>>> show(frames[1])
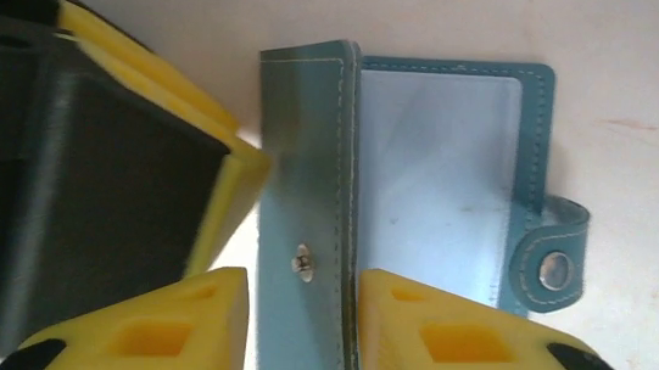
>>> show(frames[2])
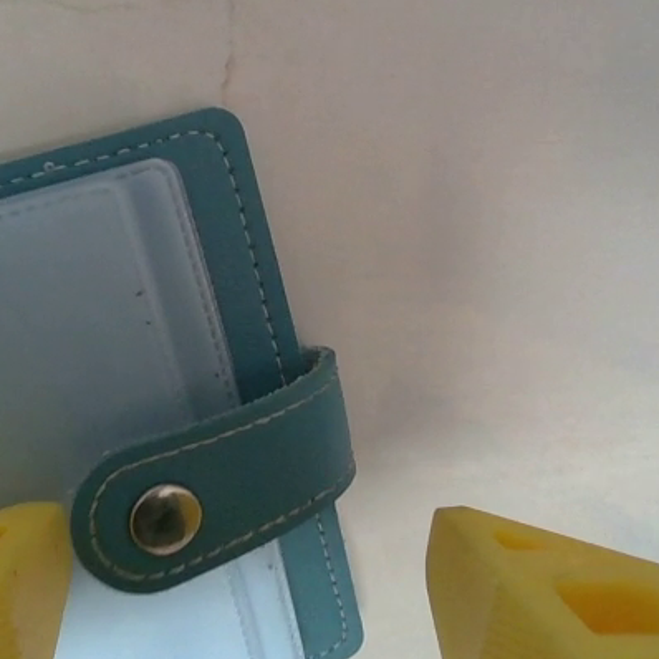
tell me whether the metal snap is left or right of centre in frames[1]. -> Right
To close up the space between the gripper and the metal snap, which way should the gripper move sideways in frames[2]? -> Left
